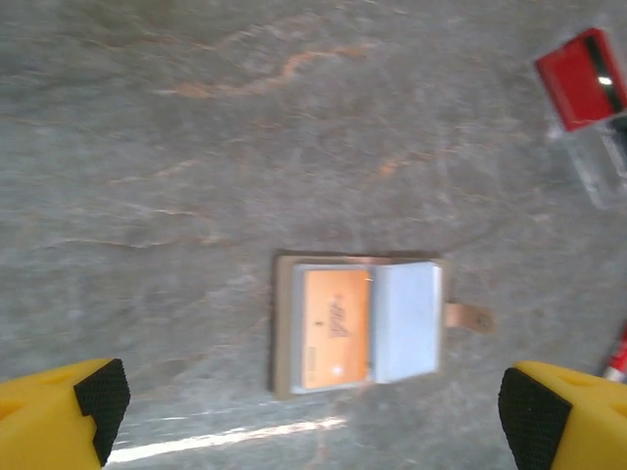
Could you estimate how much farther the red card @ (585, 90) is from the camera than the holder @ (407, 317), in millimetres? Just the number.

78

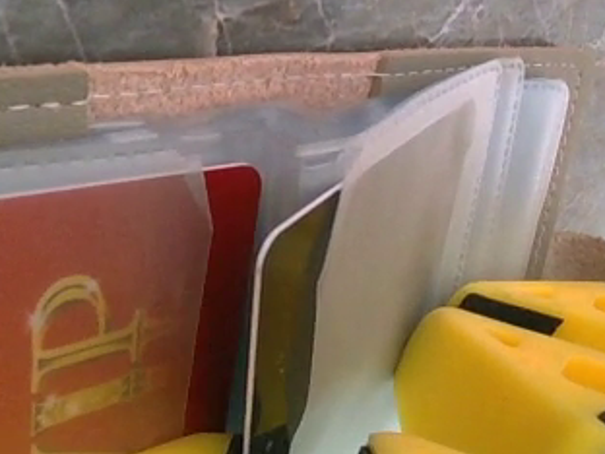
Could you estimate how much farther the spot at pixel (377, 359) is from the camera than the red card @ (10, 319), in millimetres? Just the number.

51

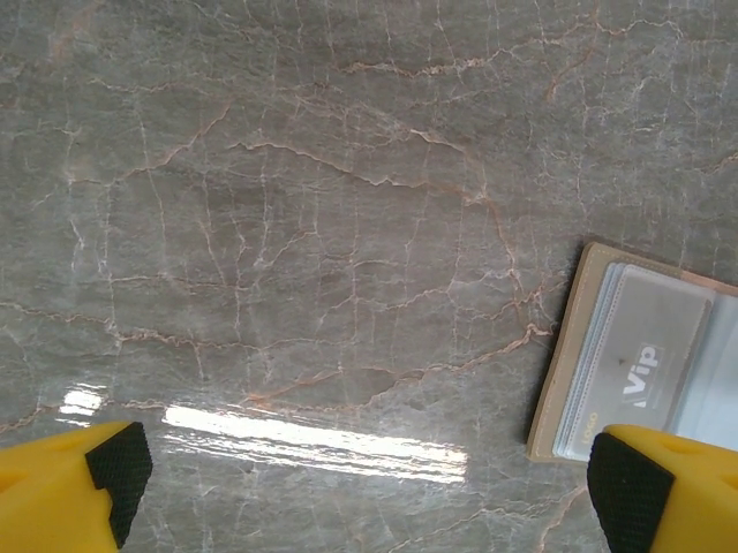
Could you estimate how much farther the card holder @ (640, 357) is from the camera than the spot at pixel (217, 288), in millimetres? Just the number.

42

